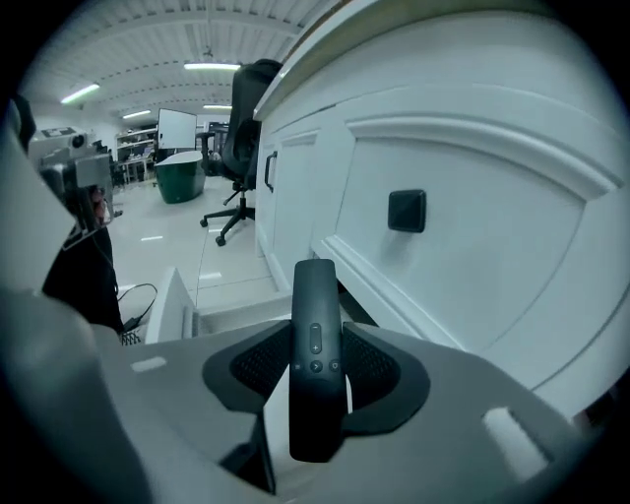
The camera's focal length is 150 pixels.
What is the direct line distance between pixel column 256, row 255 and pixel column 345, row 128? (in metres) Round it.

0.87 m

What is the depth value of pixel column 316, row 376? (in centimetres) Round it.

8 cm

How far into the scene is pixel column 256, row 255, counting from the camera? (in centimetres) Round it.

89 cm

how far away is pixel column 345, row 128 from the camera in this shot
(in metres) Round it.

0.14 m

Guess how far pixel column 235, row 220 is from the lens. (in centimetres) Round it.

104 cm

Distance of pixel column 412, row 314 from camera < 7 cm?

no

